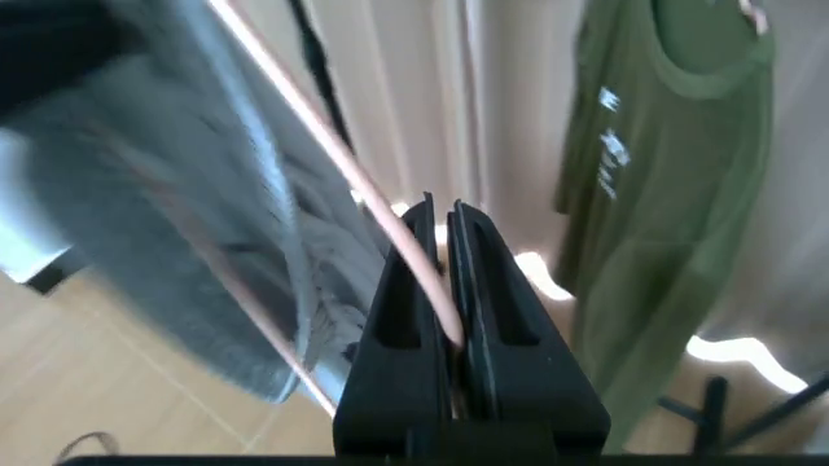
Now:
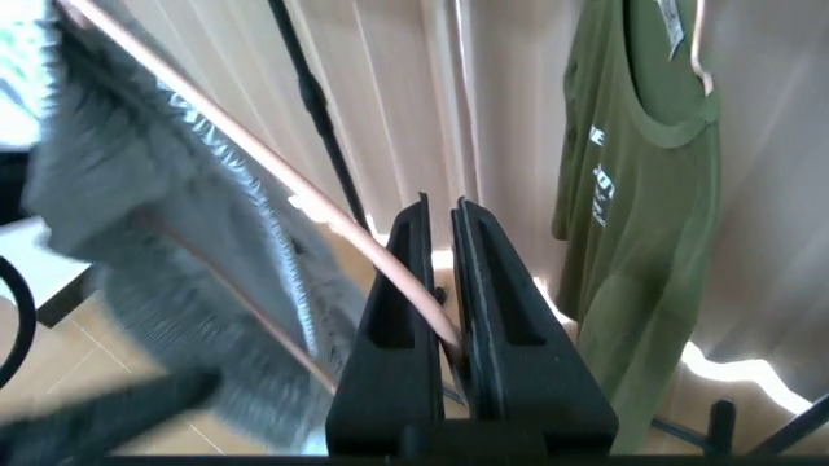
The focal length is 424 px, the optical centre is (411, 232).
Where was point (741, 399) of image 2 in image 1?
[735, 377]
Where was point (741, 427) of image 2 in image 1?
[734, 402]
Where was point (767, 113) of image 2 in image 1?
[787, 84]
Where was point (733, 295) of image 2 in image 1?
[733, 275]
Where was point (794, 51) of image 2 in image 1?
[823, 15]
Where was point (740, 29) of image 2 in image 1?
out of view
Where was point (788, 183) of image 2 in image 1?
[801, 159]
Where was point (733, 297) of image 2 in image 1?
[733, 277]
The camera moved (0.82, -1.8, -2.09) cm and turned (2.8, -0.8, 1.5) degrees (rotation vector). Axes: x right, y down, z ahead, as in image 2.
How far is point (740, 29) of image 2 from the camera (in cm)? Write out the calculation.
Same point in image 1: out of view, so can't triangulate
Depth by eye ~ 52.8 cm
